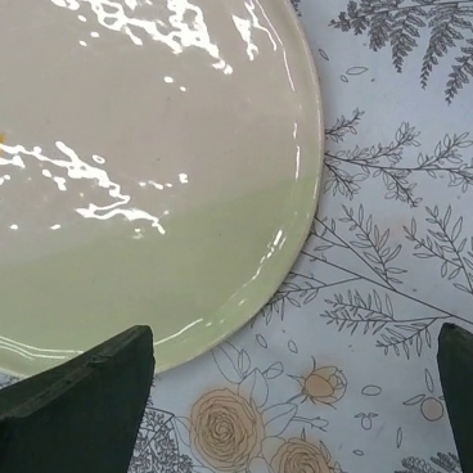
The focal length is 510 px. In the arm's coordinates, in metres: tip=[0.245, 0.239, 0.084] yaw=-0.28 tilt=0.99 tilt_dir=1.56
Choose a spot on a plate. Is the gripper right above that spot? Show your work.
Plate: at (115, 113)
Going straight down, the gripper lands at: (361, 327)
Offset right in the picture ≈ -0.094 m
Offset up in the picture ≈ 0.091 m
Picture right, in the arm's axes = (cos(yaw), sin(yaw)) = (cos(-0.28), sin(-0.28)) = (0.961, -0.276)
Picture up, in the arm's axes = (-sin(yaw), cos(yaw)) = (0.276, 0.961)
Move = offset right × picture right + offset up × picture up = -0.094 × (0.961, -0.276) + 0.091 × (0.276, 0.961) = (-0.065, 0.113) m
New position = tip + move = (0.245, 0.239) + (-0.065, 0.113) = (0.180, 0.352) m
Length of the move = √((-0.065)² + 0.113²) = 0.130 m
Lined up (within 0.02 m)? 0.130 ≥ 0.02, so no
